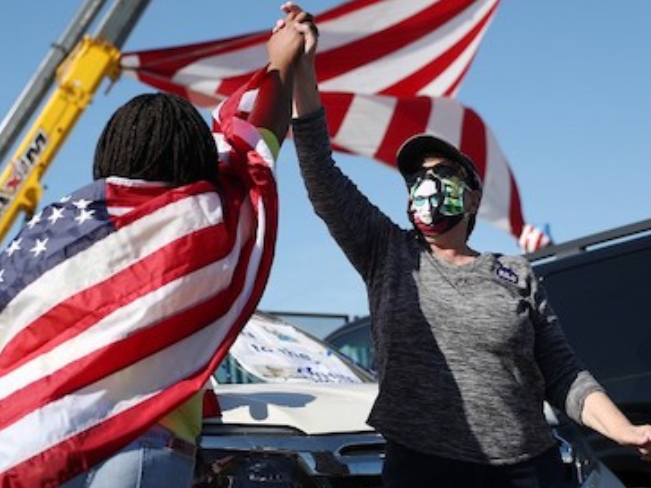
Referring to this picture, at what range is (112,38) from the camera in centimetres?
1202

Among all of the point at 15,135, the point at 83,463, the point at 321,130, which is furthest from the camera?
the point at 15,135

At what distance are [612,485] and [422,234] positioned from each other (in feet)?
4.55

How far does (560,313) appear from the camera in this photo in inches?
241

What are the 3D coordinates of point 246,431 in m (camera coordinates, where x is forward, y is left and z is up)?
(3.44, 0.23, -0.54)

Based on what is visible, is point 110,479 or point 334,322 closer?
point 110,479

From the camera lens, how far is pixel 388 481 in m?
3.17

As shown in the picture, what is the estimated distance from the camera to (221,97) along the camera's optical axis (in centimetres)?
1279

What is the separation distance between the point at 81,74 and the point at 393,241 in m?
9.05

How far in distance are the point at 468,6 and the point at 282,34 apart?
37.3ft

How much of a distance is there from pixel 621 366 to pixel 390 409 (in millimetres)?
2805

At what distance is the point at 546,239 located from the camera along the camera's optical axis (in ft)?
63.2

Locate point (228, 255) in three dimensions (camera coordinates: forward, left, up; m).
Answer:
(2.49, 0.20, -0.02)

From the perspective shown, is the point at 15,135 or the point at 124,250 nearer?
the point at 124,250

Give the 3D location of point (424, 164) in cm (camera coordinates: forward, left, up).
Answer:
(348, -28, 23)

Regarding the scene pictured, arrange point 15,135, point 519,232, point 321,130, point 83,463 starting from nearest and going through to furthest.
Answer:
1. point 83,463
2. point 321,130
3. point 15,135
4. point 519,232

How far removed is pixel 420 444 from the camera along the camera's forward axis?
3125mm

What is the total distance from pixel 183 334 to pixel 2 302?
0.37 m

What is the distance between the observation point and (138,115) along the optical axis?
2465 millimetres

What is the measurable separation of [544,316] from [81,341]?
61.8 inches

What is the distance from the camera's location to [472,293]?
129 inches

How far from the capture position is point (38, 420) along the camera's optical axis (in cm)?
223
